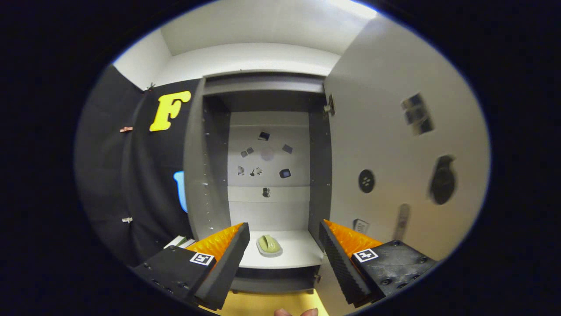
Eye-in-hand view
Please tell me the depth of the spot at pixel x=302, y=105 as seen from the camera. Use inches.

approx. 19.6in

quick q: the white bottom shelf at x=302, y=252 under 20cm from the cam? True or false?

false

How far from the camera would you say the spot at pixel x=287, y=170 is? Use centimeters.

approx. 59.8cm

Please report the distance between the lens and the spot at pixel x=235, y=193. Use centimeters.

approx. 57.3cm

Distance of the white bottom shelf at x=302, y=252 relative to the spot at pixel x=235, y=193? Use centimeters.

approx. 38.0cm

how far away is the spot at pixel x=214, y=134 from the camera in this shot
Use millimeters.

approx. 445mm

